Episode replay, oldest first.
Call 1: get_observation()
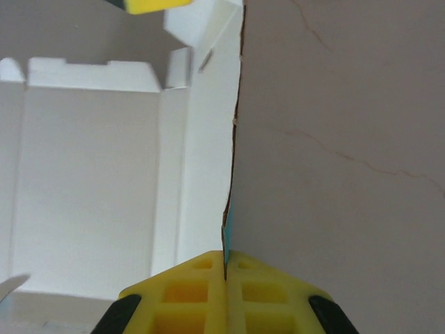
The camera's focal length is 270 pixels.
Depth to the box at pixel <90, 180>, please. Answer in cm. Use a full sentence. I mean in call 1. The range from the camera to the box at pixel <90, 180> is 26.8 cm.
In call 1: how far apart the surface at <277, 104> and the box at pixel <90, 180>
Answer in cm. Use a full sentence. In the real scene, the surface at <277, 104> and the box at pixel <90, 180> are separated by 20.3 cm, point to point.
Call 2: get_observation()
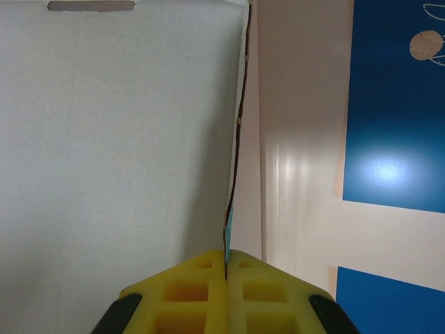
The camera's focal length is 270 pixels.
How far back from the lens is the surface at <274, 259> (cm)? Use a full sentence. The surface at <274, 259> lies at roughly 55.4 cm from the camera.
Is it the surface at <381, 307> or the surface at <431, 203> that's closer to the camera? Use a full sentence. The surface at <381, 307> and the surface at <431, 203> differ in depth, and the closer of them is the surface at <431, 203>.
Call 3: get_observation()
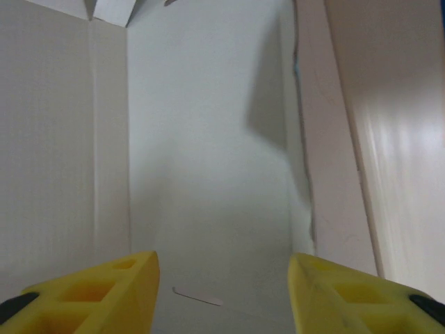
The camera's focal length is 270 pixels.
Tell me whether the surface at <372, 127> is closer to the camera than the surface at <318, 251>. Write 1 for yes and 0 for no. 0
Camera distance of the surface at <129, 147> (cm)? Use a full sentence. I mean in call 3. The z-distance from the camera to the surface at <129, 147> is 21.7 cm.
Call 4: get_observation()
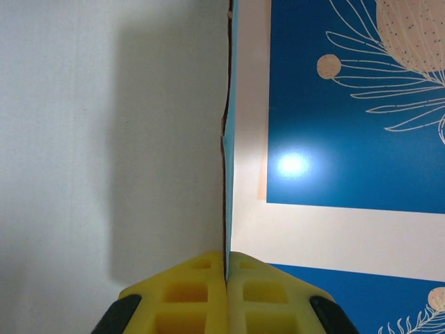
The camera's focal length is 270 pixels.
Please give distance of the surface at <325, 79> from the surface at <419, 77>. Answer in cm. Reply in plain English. Straight-line distance, the surface at <325, 79> to the surface at <419, 77>: 13.1 cm.
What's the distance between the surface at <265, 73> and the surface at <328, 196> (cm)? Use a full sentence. The distance separating the surface at <265, 73> and the surface at <328, 196> is roughly 23.3 cm.
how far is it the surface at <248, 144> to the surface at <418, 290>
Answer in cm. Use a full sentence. The surface at <248, 144> and the surface at <418, 290> sit about 39.9 cm from each other.
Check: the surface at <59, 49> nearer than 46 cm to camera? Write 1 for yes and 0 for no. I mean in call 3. 1
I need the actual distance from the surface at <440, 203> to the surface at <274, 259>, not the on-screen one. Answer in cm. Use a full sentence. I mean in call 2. In the real scene, the surface at <440, 203> and the surface at <274, 259> are separated by 29.8 cm, point to point.
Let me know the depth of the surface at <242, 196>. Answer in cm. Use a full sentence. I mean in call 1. The distance between the lens and the surface at <242, 196> is 26.2 cm.
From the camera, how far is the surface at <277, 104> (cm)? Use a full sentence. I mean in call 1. The range from the camera to the surface at <277, 104> is 28.2 cm.
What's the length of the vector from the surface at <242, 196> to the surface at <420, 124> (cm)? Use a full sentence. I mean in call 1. The actual distance between the surface at <242, 196> and the surface at <420, 124> is close to 19.6 cm.
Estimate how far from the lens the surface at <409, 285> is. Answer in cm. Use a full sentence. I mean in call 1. The surface at <409, 285> sits 24.4 cm from the camera.
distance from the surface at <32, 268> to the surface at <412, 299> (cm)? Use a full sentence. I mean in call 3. The estimated distance from the surface at <412, 299> to the surface at <32, 268> is 20.1 cm.
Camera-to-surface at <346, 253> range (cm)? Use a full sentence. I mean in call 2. Seen from the camera, the surface at <346, 253> lies at a depth of 47.7 cm.
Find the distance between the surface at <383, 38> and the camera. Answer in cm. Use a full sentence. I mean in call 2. The surface at <383, 38> appears at a camera distance of 37.8 cm.
